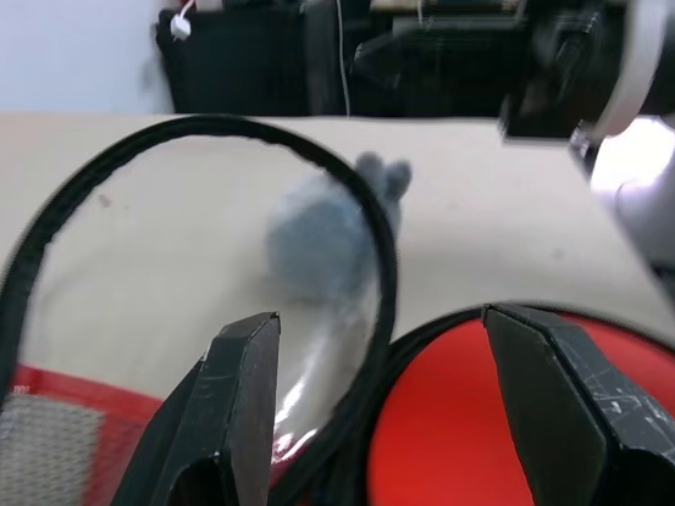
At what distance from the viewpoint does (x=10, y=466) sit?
0.19 metres

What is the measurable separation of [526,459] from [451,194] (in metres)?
0.33

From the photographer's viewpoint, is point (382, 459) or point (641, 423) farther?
point (382, 459)

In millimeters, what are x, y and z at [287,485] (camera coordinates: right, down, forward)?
(-17, 80, 160)

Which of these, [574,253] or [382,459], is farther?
[574,253]

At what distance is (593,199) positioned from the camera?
39.6cm

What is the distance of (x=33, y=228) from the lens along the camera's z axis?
206 millimetres

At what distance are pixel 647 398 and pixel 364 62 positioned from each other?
193 mm

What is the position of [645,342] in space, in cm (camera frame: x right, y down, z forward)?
(15.4, 4.5, 23.6)

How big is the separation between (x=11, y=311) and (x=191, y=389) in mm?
167

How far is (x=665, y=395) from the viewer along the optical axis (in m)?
0.21

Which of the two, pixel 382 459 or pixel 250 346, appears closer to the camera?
pixel 250 346

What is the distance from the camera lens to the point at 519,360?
8.5 cm

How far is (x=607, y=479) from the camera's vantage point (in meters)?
0.06

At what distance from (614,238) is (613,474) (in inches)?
13.19

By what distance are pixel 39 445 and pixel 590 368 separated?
0.706ft

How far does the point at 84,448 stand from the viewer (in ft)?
0.64

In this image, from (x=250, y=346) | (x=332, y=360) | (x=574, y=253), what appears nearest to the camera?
(x=250, y=346)

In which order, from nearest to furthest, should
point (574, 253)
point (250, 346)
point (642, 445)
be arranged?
point (642, 445) → point (250, 346) → point (574, 253)

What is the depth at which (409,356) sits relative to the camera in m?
0.23

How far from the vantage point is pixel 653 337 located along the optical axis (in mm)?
239

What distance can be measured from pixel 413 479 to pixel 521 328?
12.3 centimetres

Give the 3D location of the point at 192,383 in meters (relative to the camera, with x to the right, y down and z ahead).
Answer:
(-0.022, 0.020, 0.072)
